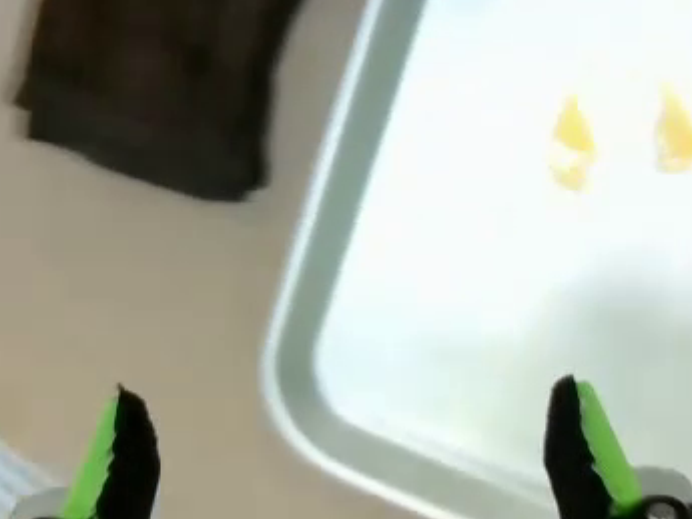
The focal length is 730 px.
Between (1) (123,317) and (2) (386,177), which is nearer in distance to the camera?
(2) (386,177)

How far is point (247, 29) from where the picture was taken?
0.326 meters

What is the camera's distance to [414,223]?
12.66 inches

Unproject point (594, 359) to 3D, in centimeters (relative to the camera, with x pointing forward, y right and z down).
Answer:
(30.3, 10.7, 4.5)

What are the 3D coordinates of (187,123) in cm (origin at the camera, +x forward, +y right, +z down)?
(34.1, -7.6, -6.5)

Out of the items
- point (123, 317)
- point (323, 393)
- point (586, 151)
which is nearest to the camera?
point (586, 151)

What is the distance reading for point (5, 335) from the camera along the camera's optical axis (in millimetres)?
415

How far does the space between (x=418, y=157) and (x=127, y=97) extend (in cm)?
15.1

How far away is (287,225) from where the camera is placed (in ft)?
1.125

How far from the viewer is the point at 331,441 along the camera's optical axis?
12.78 inches

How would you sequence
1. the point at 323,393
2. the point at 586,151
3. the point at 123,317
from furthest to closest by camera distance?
the point at 123,317 > the point at 323,393 > the point at 586,151

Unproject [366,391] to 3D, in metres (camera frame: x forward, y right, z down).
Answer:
(0.338, 0.009, 0.062)

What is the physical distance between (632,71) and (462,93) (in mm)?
74

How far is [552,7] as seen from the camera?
0.955ft

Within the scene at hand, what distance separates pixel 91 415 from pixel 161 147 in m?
0.164

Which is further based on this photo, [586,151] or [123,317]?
[123,317]

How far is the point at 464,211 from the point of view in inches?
12.36

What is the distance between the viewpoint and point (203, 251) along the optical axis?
360 mm

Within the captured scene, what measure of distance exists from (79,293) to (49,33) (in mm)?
147

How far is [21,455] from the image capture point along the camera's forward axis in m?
0.427

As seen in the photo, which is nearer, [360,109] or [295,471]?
[360,109]

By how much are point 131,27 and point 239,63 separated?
0.226 ft

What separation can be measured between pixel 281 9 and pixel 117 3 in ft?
0.312
